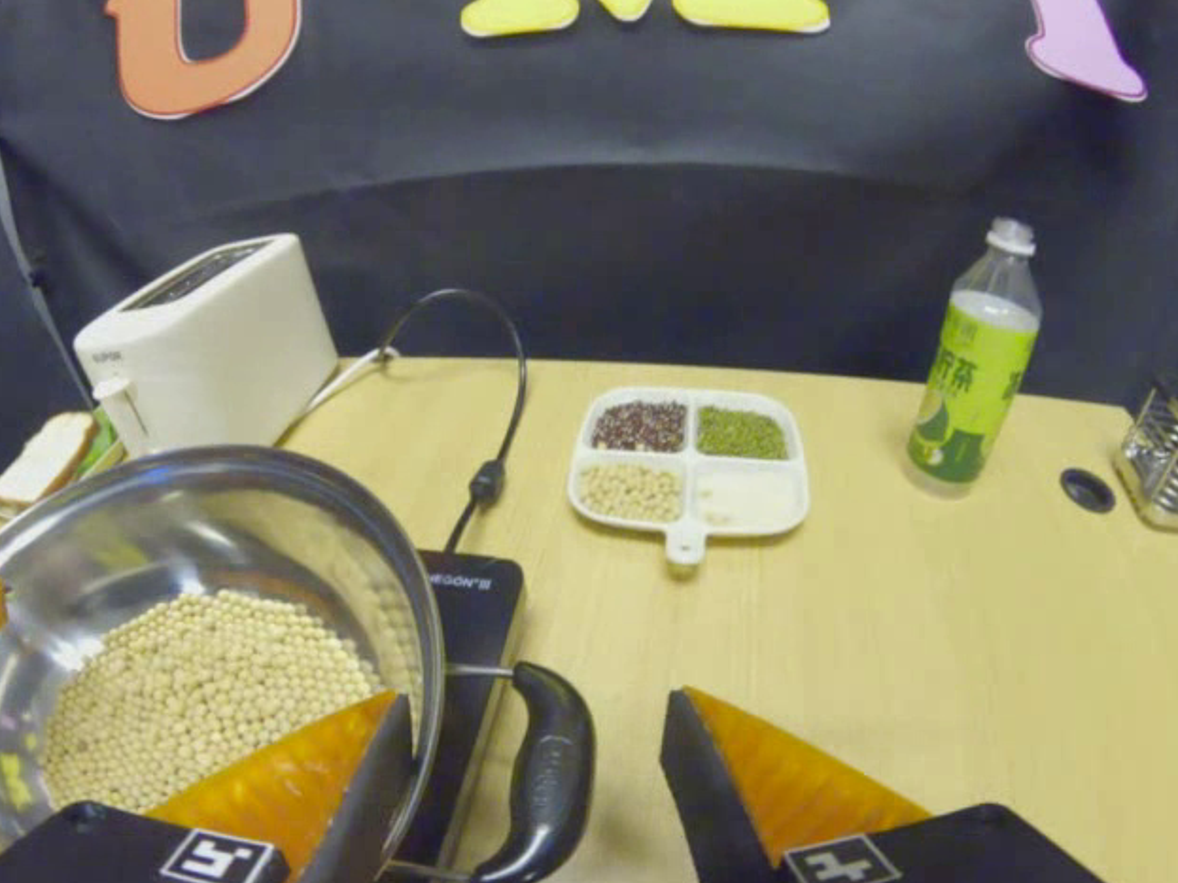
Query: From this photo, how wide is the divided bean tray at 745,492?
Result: 16.4 cm
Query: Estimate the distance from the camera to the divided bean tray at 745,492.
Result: 38.1 cm
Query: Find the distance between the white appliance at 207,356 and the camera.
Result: 37.5 cm
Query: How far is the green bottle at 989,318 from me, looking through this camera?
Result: 28.1 cm
